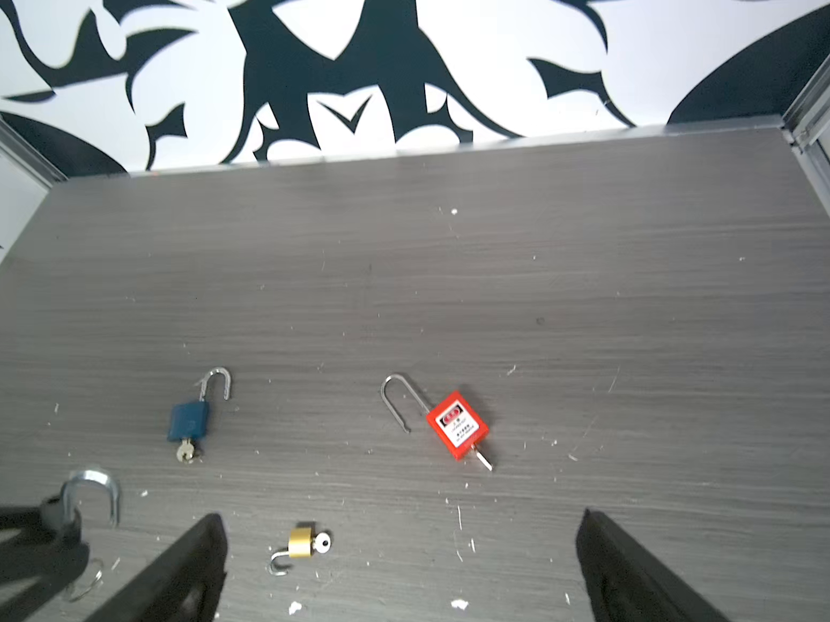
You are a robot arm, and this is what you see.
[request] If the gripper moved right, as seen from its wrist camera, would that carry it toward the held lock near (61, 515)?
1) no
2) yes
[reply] 1)
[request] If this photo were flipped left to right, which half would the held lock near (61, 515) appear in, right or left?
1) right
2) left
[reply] 1)
